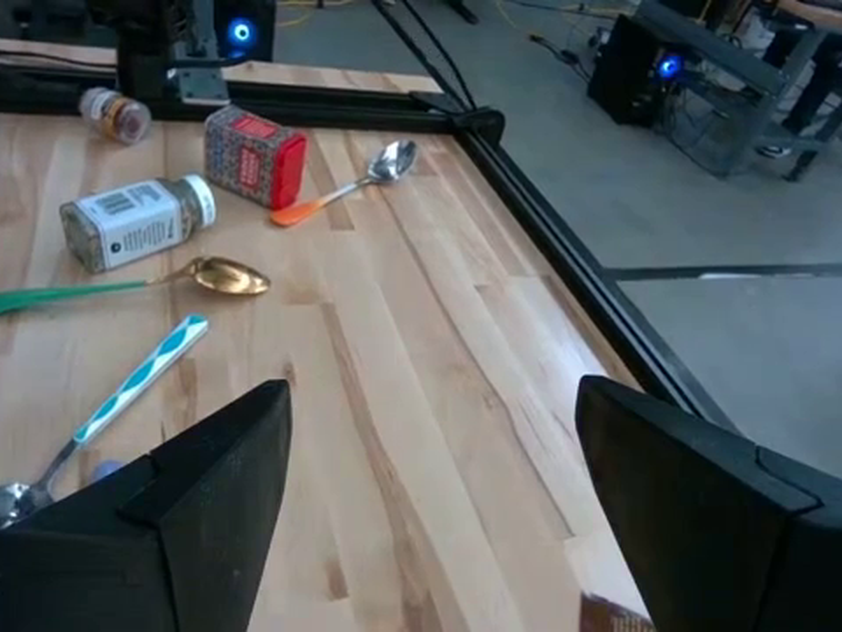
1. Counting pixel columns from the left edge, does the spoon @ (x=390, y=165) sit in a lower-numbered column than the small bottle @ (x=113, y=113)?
no
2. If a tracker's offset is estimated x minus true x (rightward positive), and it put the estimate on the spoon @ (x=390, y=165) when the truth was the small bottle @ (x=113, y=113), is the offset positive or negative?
positive
